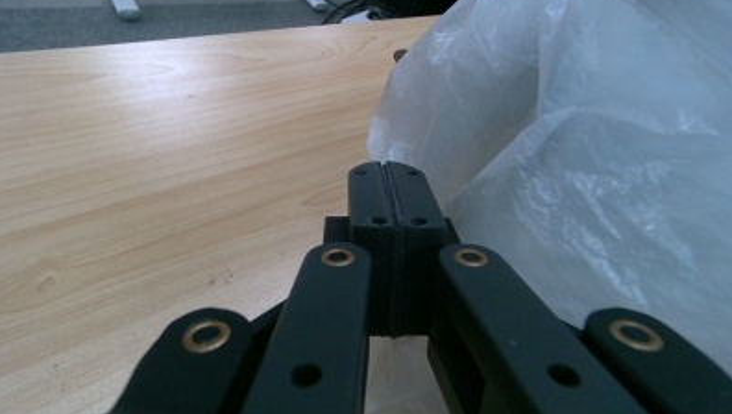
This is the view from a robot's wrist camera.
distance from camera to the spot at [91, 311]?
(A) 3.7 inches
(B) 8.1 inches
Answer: (B)
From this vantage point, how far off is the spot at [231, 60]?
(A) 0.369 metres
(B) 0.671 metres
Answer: (A)
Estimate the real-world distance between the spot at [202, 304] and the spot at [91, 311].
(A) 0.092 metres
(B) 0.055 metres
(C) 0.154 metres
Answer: (B)
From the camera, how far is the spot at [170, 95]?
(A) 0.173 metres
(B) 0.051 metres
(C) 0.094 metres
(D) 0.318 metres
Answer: (D)
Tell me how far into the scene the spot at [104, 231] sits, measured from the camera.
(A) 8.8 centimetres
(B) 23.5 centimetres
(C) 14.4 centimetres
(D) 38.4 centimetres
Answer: (B)
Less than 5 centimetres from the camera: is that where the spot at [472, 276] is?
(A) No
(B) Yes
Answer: (A)
